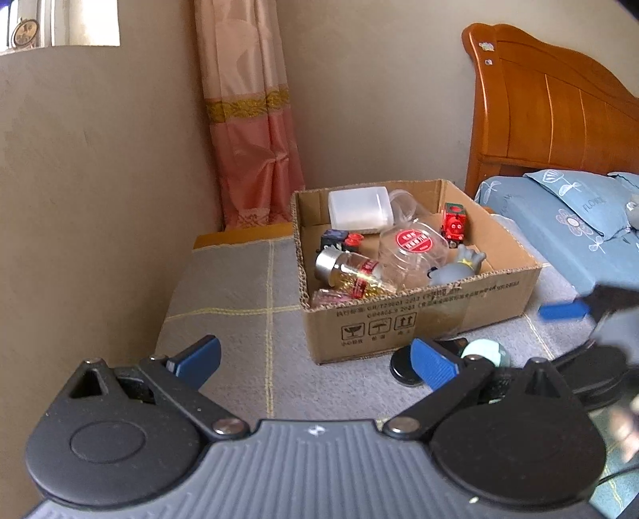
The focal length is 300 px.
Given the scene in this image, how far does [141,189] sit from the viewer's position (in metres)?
0.398

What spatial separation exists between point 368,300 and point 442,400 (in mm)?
166

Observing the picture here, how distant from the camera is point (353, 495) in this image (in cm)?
4.0

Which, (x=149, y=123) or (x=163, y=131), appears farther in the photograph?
(x=163, y=131)

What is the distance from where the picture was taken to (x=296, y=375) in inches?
10.57

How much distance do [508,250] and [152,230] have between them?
1.694 feet

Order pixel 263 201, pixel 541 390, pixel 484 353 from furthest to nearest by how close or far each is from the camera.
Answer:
pixel 263 201
pixel 484 353
pixel 541 390

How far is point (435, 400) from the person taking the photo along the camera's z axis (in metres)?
0.068

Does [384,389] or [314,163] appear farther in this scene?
[314,163]

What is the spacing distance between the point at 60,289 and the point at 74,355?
0.069m

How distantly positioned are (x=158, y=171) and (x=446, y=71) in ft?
3.454

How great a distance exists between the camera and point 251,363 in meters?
0.281

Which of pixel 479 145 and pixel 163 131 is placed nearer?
pixel 163 131

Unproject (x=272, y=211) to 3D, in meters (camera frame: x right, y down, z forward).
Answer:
(-0.123, -0.160, 0.826)

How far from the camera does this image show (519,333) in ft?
0.909

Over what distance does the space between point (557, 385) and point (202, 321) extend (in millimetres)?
334

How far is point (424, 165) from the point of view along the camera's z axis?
3.663ft

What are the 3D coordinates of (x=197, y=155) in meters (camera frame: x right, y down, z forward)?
(-0.291, -0.275, 0.650)

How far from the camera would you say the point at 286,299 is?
353 millimetres

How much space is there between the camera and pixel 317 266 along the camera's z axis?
31.5 cm

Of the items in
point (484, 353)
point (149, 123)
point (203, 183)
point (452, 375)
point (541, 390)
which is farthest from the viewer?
point (203, 183)

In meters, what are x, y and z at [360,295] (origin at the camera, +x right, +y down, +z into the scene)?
(0.043, 0.027, 0.293)
